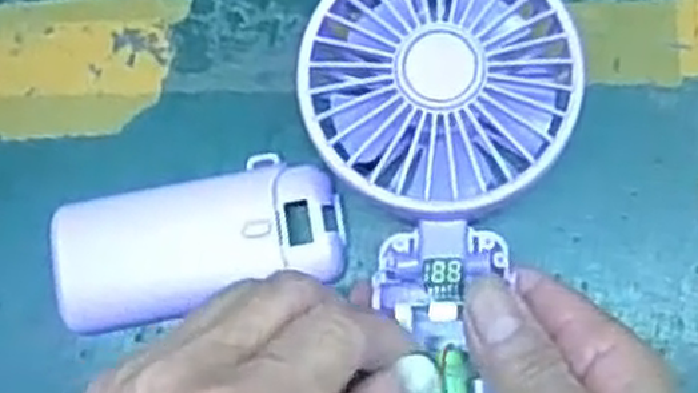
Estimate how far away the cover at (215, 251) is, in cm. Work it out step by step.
Endpoints: (54, 276), (342, 208)
Actual span ≈ 9.8 cm
Span in pixels = √((342 − 54)² + (276 − 208)²) = 296 px
Focal length ≈ 1040 px
Distance = focal length × actual span ÷ span in pixels = 1040 × 9.8 ÷ 296 = 34.4 cm
